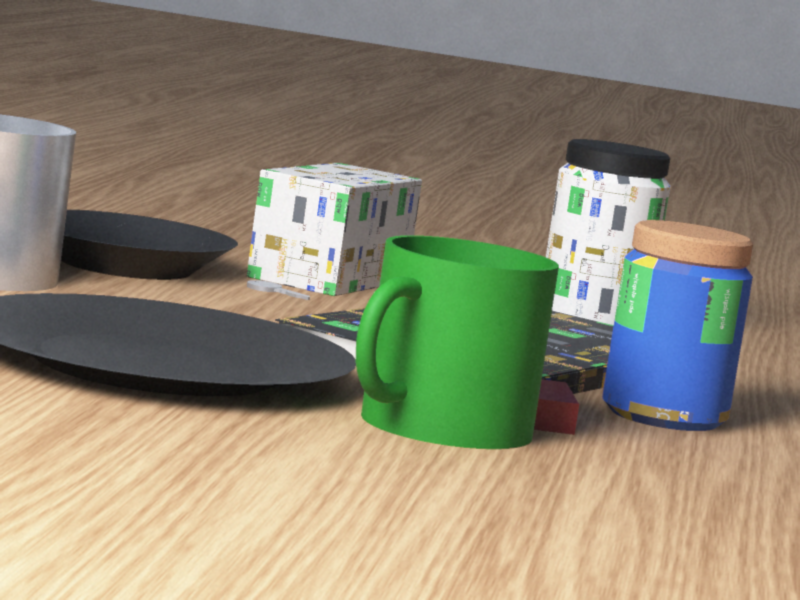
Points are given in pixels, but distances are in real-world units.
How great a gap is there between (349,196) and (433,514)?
0.545m

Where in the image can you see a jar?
(601, 220)

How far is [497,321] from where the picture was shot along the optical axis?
1.213 m

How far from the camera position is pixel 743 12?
415.3 centimetres

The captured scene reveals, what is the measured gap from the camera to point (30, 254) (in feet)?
4.812

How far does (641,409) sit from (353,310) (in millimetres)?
225

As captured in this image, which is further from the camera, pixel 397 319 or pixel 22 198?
pixel 22 198

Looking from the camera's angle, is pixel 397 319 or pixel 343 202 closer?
pixel 397 319

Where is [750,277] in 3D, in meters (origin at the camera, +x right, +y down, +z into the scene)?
(0.191, -0.012, 1.344)

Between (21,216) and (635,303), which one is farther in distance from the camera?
(21,216)

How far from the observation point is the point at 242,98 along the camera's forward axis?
289.4 centimetres

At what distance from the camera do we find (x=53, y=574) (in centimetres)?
91.2

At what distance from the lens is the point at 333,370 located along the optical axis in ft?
4.230

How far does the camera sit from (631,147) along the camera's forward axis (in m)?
1.613

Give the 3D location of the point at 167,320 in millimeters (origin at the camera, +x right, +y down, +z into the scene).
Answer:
(-130, 11, 1384)

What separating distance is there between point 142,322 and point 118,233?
0.955 ft

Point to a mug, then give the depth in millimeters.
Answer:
(456, 342), 1212 millimeters

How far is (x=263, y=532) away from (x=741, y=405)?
0.498m

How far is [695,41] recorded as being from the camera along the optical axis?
417.2cm
